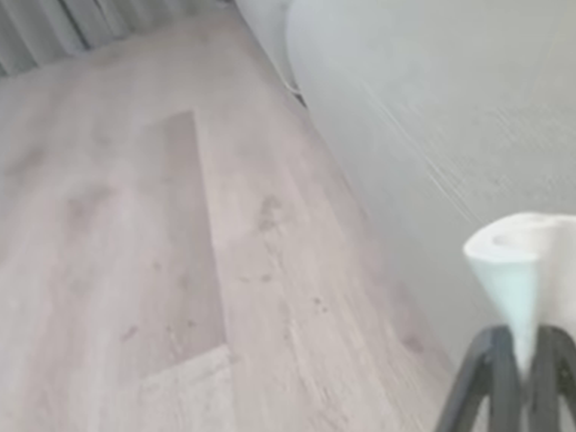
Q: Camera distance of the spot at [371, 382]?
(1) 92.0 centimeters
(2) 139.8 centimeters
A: 1
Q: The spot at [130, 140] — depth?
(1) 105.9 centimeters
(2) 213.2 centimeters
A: 2
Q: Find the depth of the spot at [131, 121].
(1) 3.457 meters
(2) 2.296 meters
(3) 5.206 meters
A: 2
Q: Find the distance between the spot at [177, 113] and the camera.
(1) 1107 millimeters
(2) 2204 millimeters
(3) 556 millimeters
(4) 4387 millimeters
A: 2
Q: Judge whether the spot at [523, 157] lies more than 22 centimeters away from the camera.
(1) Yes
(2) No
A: 1
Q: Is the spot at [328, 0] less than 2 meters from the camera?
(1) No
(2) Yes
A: 2
